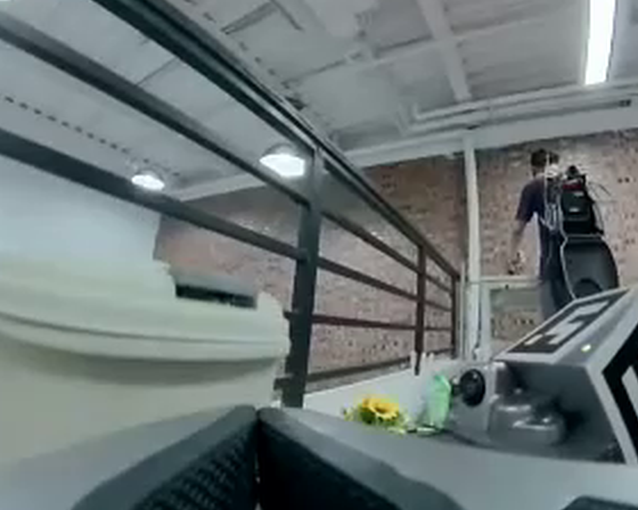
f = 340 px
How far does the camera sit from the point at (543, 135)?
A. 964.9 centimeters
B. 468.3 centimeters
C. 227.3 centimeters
B
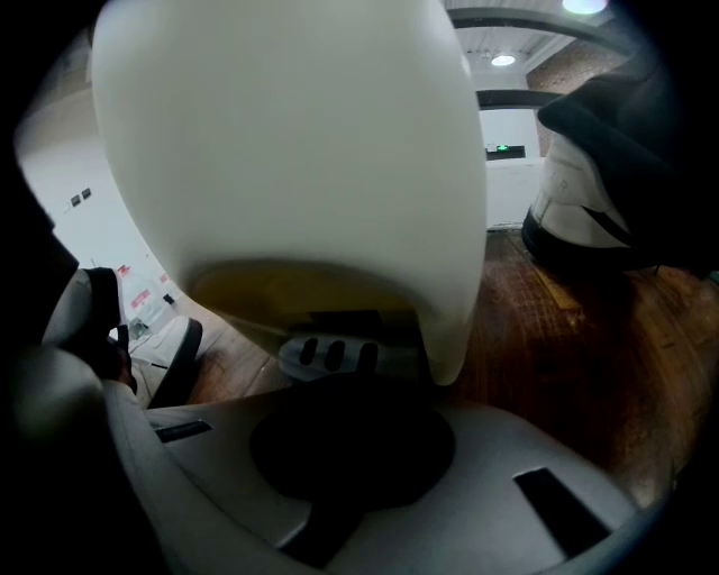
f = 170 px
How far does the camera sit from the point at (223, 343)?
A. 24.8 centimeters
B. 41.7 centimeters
A
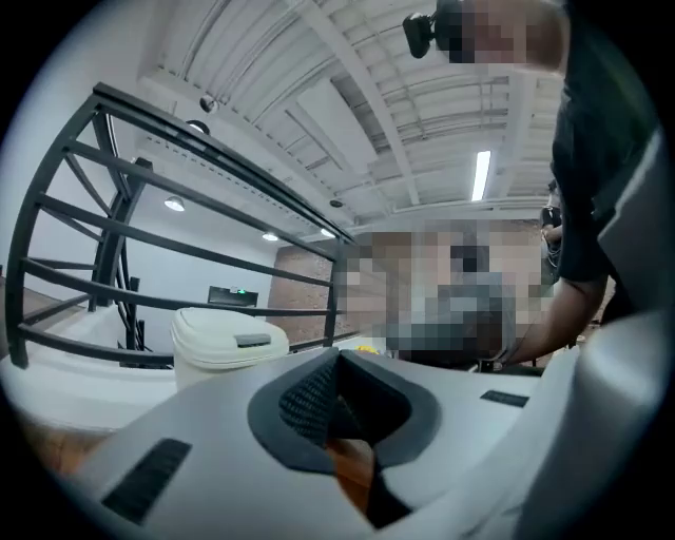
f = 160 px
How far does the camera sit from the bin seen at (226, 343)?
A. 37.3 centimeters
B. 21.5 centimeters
B
